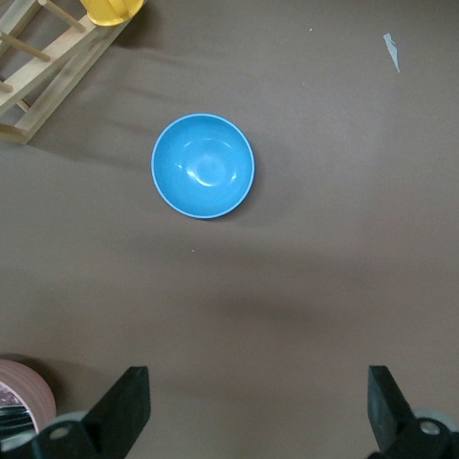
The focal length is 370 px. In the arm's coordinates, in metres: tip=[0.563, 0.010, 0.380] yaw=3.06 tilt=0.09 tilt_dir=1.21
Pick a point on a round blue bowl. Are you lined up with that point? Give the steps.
Round blue bowl: at (202, 162)
Spot straight below the gripper: (282, 231)
Gap right in the image ≈ -0.111 m
Gap up in the image ≈ 0.101 m
Image right, in the arm's axes = (cos(yaw), sin(yaw)) = (cos(3.06), sin(3.06)) = (-0.997, 0.082)
Image up, in the arm's axes = (-sin(yaw), cos(yaw)) = (-0.082, -0.997)
Move = gap right × image right + gap up × image up = -0.111 × (-0.997, 0.082) + 0.101 × (-0.082, -0.997) = (0.102, -0.110) m
Target = tip + move = (0.563, 0.010) + (0.102, -0.110) = (0.665, -0.100) m
Distance to move = √(0.102² + (-0.110)²) = 0.150 m
Lined up (within 0.02 m)? 0.150 ≥ 0.02, so no
